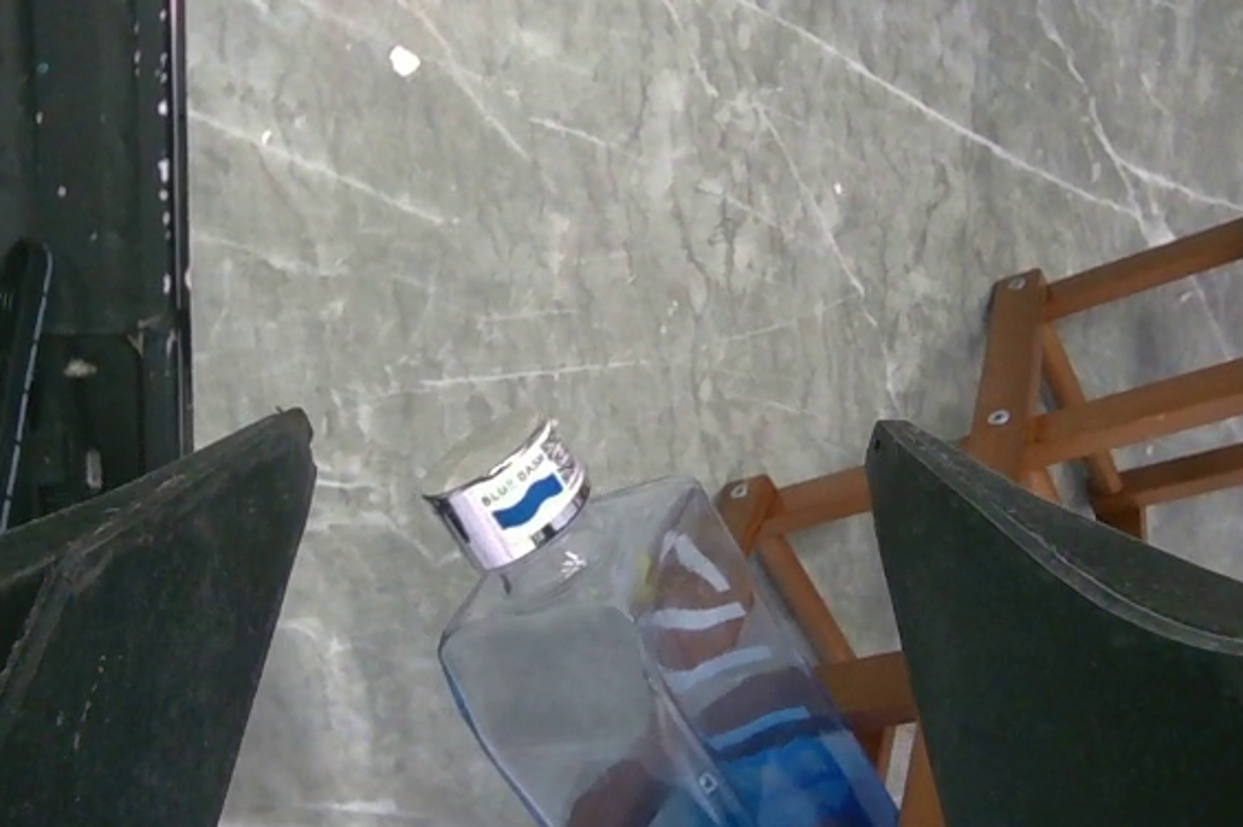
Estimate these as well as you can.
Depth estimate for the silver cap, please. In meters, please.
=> 0.206 m.
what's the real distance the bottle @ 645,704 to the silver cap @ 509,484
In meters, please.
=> 0.058 m.
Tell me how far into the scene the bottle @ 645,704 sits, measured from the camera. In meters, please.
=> 0.211 m.
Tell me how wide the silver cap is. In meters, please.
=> 0.031 m.
